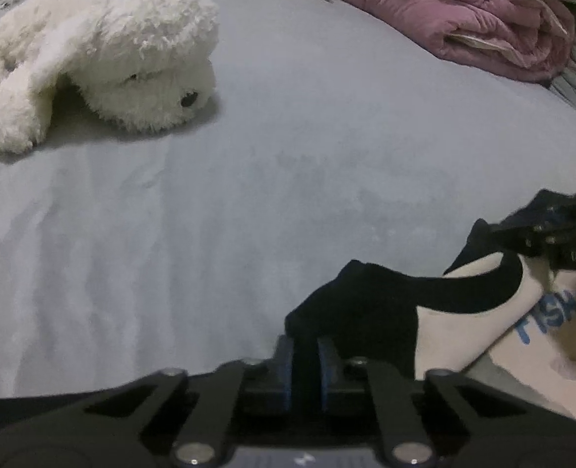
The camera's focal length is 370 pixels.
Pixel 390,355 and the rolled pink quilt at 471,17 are seventy-eight centimetres apart.
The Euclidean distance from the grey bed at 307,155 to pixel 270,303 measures fourteen centimetres.
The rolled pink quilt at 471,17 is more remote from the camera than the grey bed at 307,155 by thirty-four centimetres.
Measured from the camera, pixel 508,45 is sixty-eight centimetres away.
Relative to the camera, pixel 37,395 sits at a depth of twelve centimetres.
